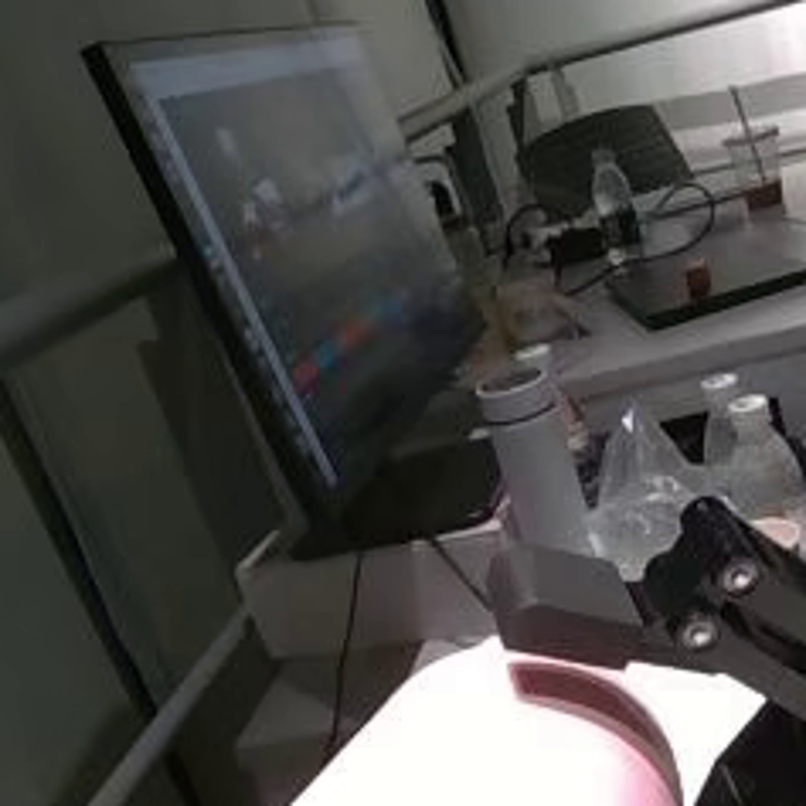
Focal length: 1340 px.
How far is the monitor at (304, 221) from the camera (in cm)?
111.6
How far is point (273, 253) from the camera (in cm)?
103.7
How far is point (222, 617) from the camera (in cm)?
158.6
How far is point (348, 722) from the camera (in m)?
1.135
